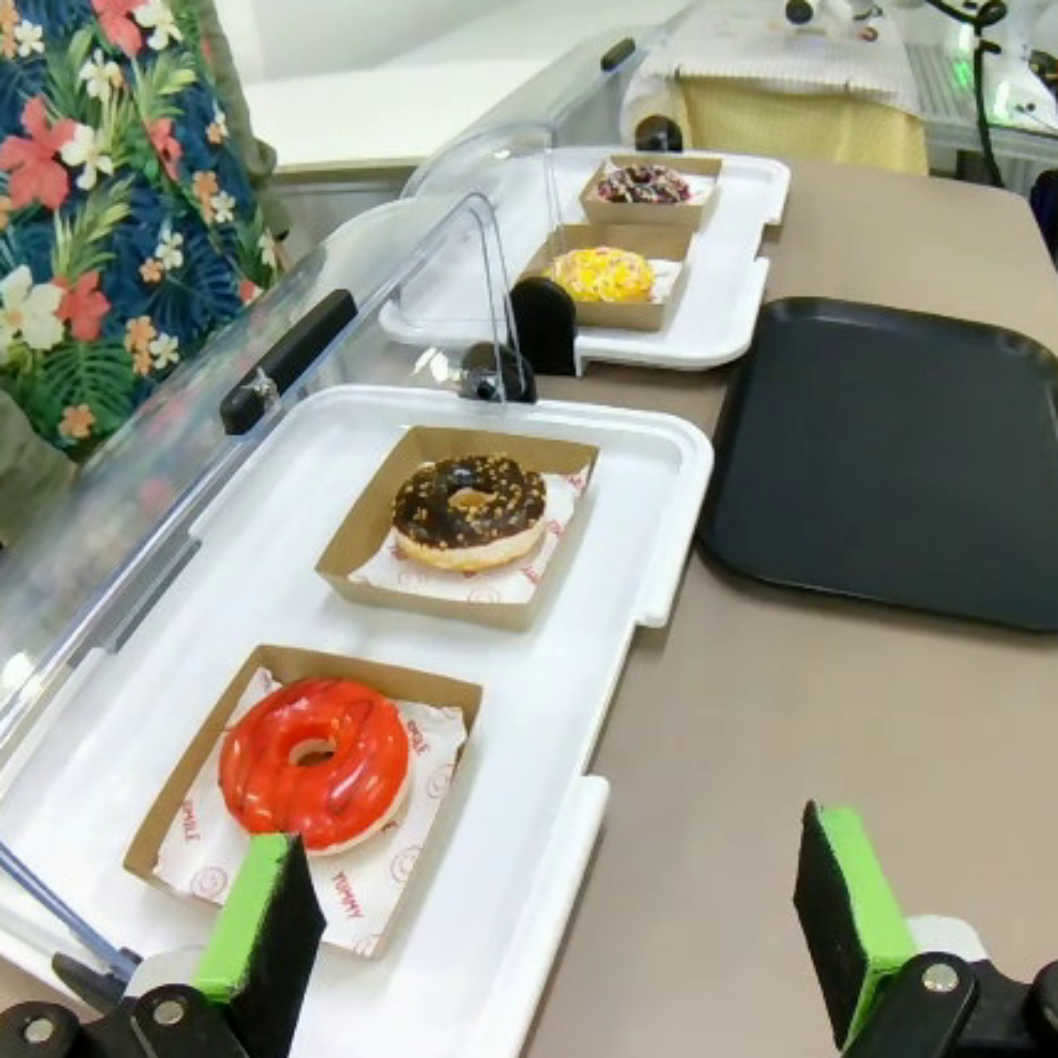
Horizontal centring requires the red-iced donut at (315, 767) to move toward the right.
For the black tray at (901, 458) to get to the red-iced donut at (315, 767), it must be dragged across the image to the left.
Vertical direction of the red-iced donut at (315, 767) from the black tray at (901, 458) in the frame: down
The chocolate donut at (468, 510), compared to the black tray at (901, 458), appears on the left side in the image.
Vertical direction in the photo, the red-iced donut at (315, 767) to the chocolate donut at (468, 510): up.
